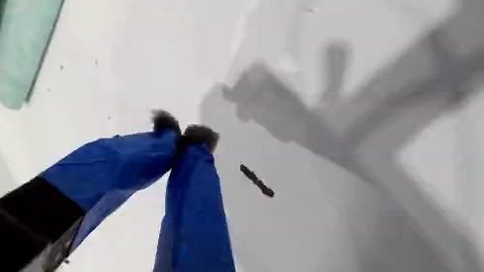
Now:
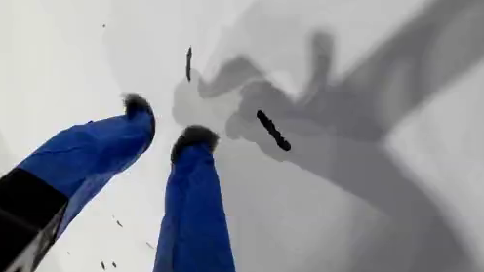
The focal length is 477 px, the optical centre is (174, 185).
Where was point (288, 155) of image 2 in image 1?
[272, 200]
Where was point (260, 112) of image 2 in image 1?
[242, 166]
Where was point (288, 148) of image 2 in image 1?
[272, 194]
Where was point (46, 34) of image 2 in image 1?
[66, 135]
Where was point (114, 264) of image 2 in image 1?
out of view
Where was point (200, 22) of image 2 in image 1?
[181, 99]
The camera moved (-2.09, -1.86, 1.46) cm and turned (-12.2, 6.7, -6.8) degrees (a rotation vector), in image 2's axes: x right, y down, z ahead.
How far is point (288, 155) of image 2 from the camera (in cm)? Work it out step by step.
Match in image 1: (272, 200)
Lens distortion: small
With the camera's turn undone = (272, 200) rotated by (12.2, -6.7, 6.8) degrees = (219, 106)
Parallax in x = 219 − 288 = -69 px
Pixels from centre = 219 − 174 = 45 px
Depth = (focal length × move right − pixels from centre × move ahead) ÷ parallax = (477 × (-2.09) − 45 × 1.46) ÷ (-69) = (-996.93 − 65.7) ÷ (-69) = -1062.63 ÷ (-69) = 15.4 cm
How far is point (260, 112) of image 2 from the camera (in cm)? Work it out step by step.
Match in image 1: (242, 166)
Lens distortion: small
With the camera's turn undone = (242, 166) rotated by (12.2, -6.7, 6.8) degrees = (195, 68)
Parallax in x = 195 − 260 = -65 px
Pixels from centre = 195 − 174 = 21 px
Depth = (focal length × move right − pixels from centre × move ahead) ÷ parallax = (477 × (-2.09) − 21 × 1.46) ÷ (-65) = (-996.93 − 30.66) ÷ (-65) = -1027.59 ÷ (-65) = 15.8 cm
